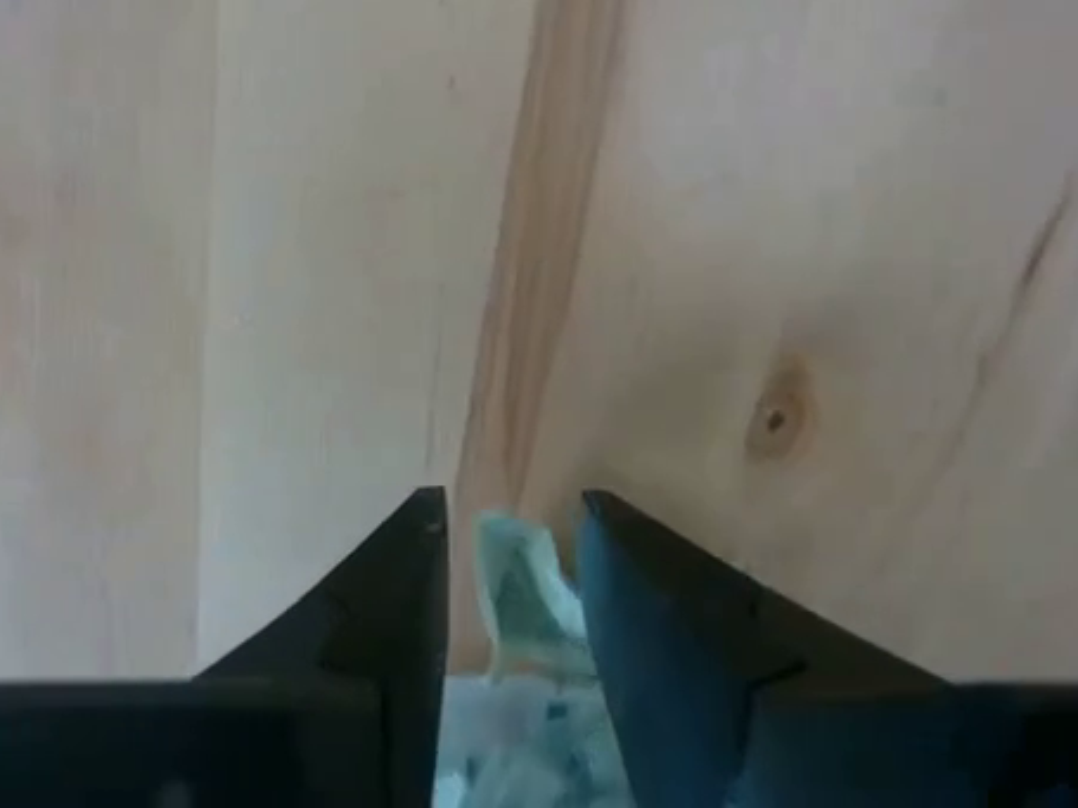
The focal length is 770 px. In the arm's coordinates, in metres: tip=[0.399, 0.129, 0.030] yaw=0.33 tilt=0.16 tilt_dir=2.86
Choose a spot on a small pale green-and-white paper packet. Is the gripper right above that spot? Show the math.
Small pale green-and-white paper packet: pixel (524, 593)
Spot straight below the gripper: (521, 480)
Offset right in the image ≈ 0.000 m
Offset up in the image ≈ -0.020 m
Image right, in the arm's axes = (cos(yaw), sin(yaw)) = (cos(0.33), sin(0.33)) = (0.946, 0.324)
Image up, in the arm's axes = (-sin(yaw), cos(yaw)) = (-0.324, 0.946)
Move = offset right × image right + offset up × image up = 0.000 × (0.946, 0.324) + (-0.020) × (-0.324, 0.946) = (0.006, -0.019) m
New position = tip + move = (0.399, 0.129) + (0.006, -0.019) = (0.405, 0.110) m
Distance to move = √(0.006² + (-0.019)²) = 0.01992 m
Lined up (within 0.02 m)? 0.01992 < 0.02, so yes
